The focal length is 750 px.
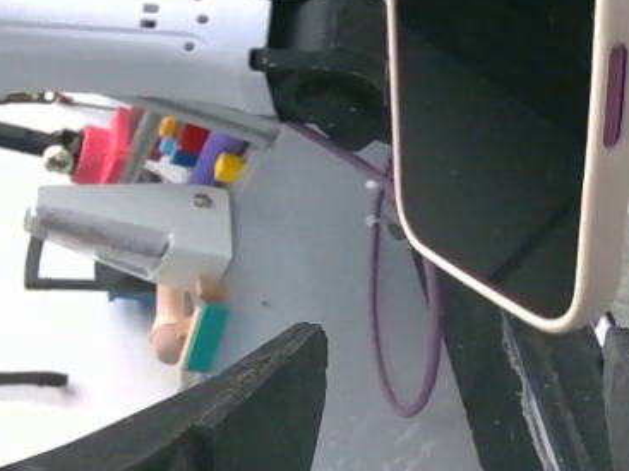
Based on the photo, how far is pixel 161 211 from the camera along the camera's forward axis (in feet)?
2.87

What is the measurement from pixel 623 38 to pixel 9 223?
3255mm

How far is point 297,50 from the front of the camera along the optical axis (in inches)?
17.13

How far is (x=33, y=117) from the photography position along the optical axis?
4.970 feet

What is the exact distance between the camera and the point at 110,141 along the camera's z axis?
1.44 meters

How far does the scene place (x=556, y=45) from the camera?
132 millimetres

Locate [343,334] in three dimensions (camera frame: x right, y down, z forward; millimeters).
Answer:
(25, 80, 605)

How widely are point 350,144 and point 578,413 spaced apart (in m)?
0.22

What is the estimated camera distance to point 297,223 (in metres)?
0.74

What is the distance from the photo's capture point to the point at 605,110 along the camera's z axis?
0.13 metres

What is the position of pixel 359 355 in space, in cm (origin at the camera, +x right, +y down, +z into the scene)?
(3.5, 9.2, 57.6)

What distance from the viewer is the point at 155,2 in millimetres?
459

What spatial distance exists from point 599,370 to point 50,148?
1242mm

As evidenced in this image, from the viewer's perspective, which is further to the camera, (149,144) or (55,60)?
(149,144)

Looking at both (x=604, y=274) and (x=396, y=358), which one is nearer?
(x=604, y=274)

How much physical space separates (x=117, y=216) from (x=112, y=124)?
2.209ft

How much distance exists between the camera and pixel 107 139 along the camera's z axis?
1.45 m

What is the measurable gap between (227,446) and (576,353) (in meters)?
0.31

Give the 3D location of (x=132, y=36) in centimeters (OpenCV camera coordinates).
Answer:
(-9.8, -11.1, 45.2)

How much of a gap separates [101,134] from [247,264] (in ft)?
2.36

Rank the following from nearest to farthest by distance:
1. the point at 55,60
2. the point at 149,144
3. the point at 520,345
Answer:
the point at 520,345 → the point at 55,60 → the point at 149,144

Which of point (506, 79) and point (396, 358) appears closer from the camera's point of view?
point (506, 79)

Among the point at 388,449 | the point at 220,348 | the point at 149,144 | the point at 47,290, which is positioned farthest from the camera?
the point at 47,290
